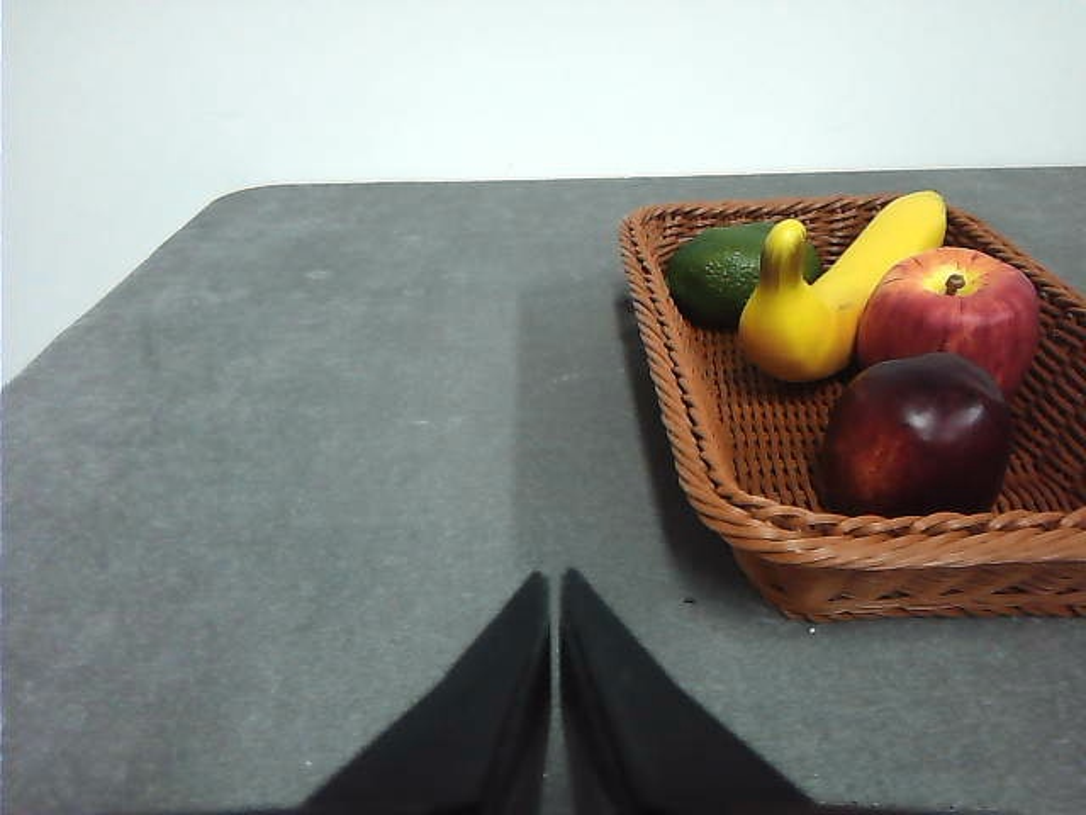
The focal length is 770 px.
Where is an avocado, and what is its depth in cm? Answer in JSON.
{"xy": [735, 270], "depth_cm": 40.3}
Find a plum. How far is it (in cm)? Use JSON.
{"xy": [917, 435], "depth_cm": 25.6}
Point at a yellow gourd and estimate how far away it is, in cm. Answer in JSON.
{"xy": [793, 314], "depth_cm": 32.2}
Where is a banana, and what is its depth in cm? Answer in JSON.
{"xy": [884, 245], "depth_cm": 39.3}
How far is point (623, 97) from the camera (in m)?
0.692
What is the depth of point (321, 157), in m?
0.706
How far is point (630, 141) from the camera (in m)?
0.713
